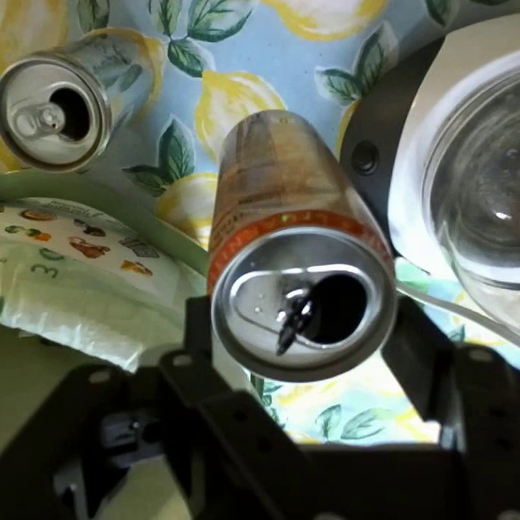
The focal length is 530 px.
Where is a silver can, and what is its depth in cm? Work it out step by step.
Pixel: (302, 266)
Endpoints: (211, 254), (382, 235)
Apparent span = sqrt((382 - 211)^2 + (254 - 235)^2) = 172 px
True span: about 4.8 cm
Depth = focal length * true span / apparent span = 530 * 4.8 / 172 = 14.8 cm
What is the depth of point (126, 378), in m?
0.118
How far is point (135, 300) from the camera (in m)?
0.266
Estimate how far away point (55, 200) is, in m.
0.376
